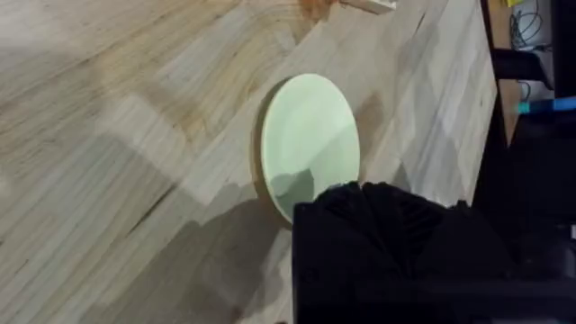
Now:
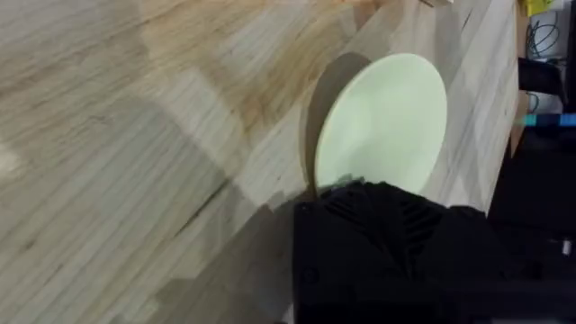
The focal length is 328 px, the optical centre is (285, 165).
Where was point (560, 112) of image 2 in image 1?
[553, 97]
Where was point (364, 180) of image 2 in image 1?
[305, 175]
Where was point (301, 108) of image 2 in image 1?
[244, 117]
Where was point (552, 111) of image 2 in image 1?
[545, 97]
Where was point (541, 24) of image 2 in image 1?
[523, 13]
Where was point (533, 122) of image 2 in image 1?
[527, 110]
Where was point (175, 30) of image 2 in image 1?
[114, 64]
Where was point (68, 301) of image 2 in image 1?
[35, 289]
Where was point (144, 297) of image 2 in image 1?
[103, 285]
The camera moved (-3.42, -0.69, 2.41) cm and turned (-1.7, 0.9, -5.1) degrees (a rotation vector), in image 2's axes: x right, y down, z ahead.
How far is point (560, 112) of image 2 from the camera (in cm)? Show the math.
In image 1: (553, 97)
Lens distortion: small
Without the rotation = (553, 97) rotated by (1.7, -0.9, 5.1) degrees = (551, 112)
Shift in x = 551 − 560 = -9 px, too small to triangulate
Depth by eye ≈ 197.5 cm
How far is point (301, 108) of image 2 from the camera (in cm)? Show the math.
In image 1: (244, 117)
Lens distortion: small
Without the rotation = (244, 117) rotated by (1.7, -0.9, 5.1) degrees = (243, 103)
Shift in x = 243 − 301 = -58 px
Pixels from centre = 243 − 285 = -42 px
Depth = (focal length × move right − pixels from centre × move ahead) / shift = (328 × (-3.42) − (-42) × 2.41) / (-58) = (-1121.76 − (-101.22)) / (-58) = -1020.54 / (-58) = 17.6 cm
